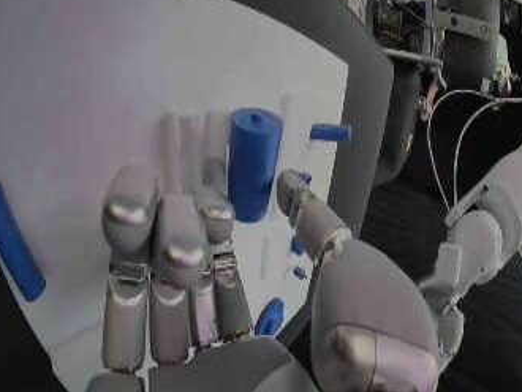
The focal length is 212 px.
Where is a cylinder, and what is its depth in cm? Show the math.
Pixel: (254, 162)
Edges: (228, 165), (277, 167)
Size in pixels = sqrt((277 - 228)**2 + (167 - 165)**2) = 49 px
Physical size ~ 3.3 cm
Distance = focal length * physical size / size in pixels = 212 * 3.3 / 49 = 14.3 cm
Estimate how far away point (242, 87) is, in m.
0.15
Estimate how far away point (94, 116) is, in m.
0.09
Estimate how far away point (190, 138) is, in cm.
13.4
